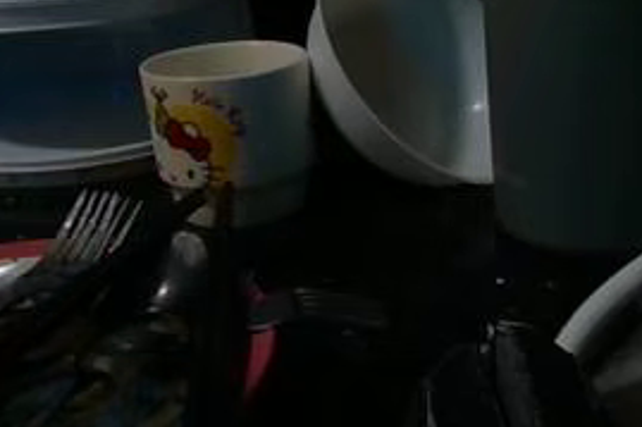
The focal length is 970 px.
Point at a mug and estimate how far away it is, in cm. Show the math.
Location: (225, 106)
Edge pixels: (153, 143), (307, 124)
Size in the image = sqrt((307 - 153)^2 + (143 - 124)^2) = 155 px
Real size: about 7.7 cm
Distance from the camera = focal length * real size / size in the image = 970 * 7.7 / 155 = 48.2 cm
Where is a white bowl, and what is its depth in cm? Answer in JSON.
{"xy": [397, 25], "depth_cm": 54.0}
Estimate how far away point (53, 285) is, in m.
0.39
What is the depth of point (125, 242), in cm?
40.3
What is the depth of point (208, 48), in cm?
51.9
